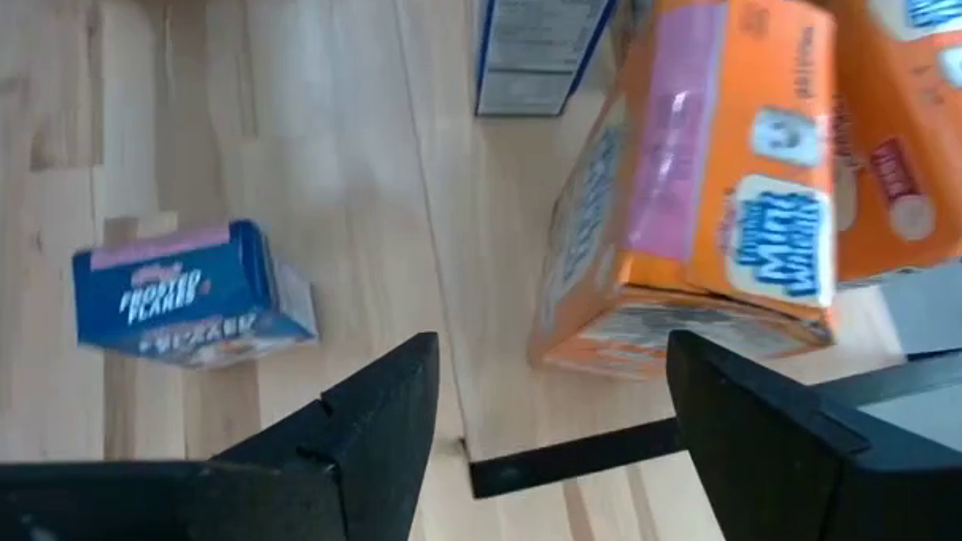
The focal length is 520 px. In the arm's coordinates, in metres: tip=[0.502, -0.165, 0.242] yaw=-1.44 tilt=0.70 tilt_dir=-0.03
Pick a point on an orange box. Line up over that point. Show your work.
Orange box: at (708, 185)
Spot straight below the gripper: (506, 392)
Gap right in the picture ≈ 0.022 m
Gap up in the picture ≈ 0.026 m
Picture right, in the arm's axes = (cos(yaw), sin(yaw)) = (cos(-1.44), sin(-1.44)) = (0.130, -0.991)
Picture up, in the arm's axes = (-sin(yaw), cos(yaw)) = (0.991, 0.130)
Move = gap right × picture right + gap up × picture up = 0.022 × (0.130, -0.991) + 0.026 × (0.991, 0.130) = (0.029, -0.018) m
Target = tip + move = (0.502, -0.165) + (0.029, -0.018) = (0.531, -0.183) m
Distance to move = √(0.029² + (-0.018)²) = 0.034 m
Already lined up (within 0.02 m)? 0.034 ≥ 0.02, so no
